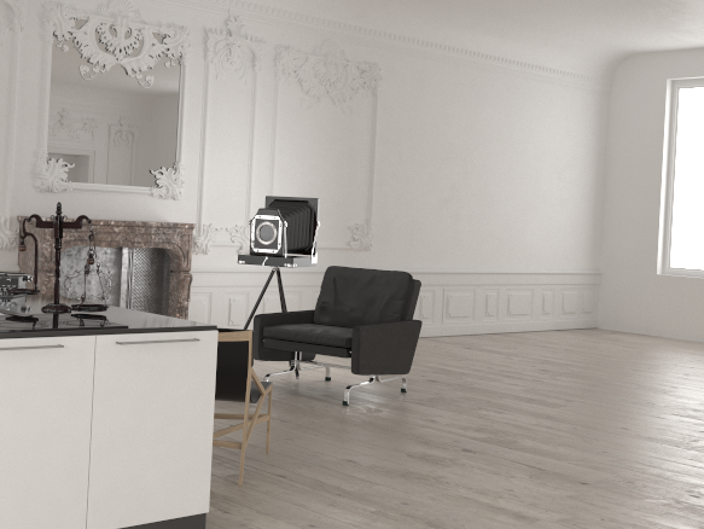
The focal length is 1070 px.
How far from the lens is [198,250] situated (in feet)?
33.9

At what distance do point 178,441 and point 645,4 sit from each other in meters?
8.74

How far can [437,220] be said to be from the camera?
501 inches

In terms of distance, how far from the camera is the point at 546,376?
391 inches

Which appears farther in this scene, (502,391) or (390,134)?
(390,134)

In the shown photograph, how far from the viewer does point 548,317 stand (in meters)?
14.3

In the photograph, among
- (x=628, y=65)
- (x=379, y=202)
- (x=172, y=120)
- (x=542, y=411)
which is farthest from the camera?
(x=628, y=65)

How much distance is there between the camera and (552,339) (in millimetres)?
13195

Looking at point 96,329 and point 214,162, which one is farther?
point 214,162

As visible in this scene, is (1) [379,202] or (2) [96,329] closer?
(2) [96,329]

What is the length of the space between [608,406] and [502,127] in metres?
5.76

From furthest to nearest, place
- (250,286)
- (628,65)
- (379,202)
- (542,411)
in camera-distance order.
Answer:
(628,65) → (379,202) → (250,286) → (542,411)

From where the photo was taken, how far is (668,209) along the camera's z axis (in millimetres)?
14452

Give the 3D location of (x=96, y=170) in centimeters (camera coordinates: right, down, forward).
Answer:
(-231, -85, 957)

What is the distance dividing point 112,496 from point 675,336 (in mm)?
11306

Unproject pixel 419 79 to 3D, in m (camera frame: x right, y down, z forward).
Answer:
(0.79, -2.16, 12.35)

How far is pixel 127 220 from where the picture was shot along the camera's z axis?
9.62m

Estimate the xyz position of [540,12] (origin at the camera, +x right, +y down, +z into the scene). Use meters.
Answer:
(2.15, -2.87, 12.11)

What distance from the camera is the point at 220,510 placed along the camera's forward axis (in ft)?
16.1

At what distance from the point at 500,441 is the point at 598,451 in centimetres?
60

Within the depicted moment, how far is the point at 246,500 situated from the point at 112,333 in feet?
4.40

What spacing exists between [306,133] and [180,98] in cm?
161

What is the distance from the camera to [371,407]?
7.79 metres
